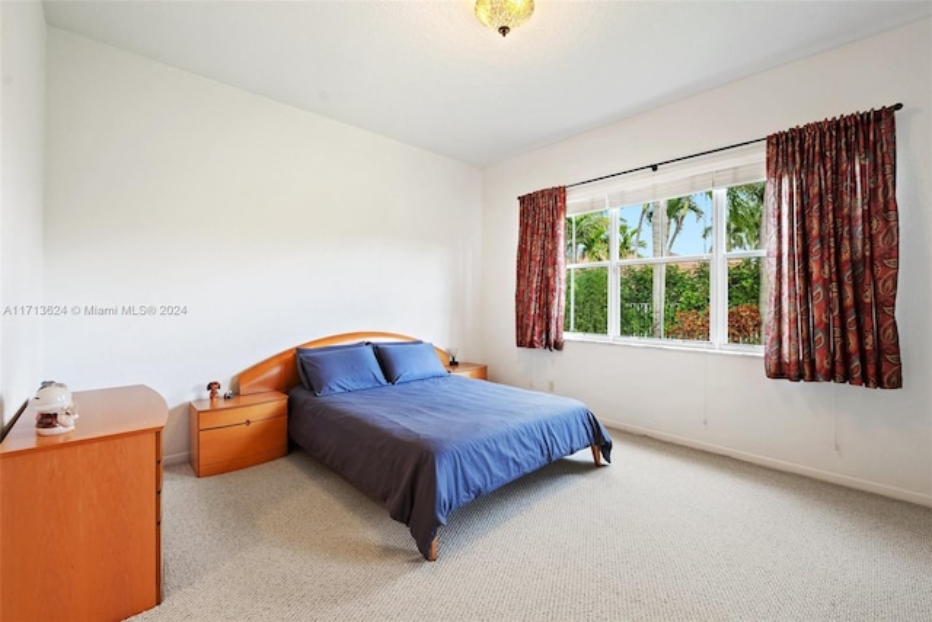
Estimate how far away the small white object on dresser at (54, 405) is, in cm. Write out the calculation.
Opposite edges: (52, 381), (52, 435)
Actual span ≈ 20.7 cm
Span in pixels = 435 - 381 = 54 px
Focal length ≈ 400 px
Depth = focal length · actual span / span in pixels = 400 · 20.7 / 54 = 153.3 cm
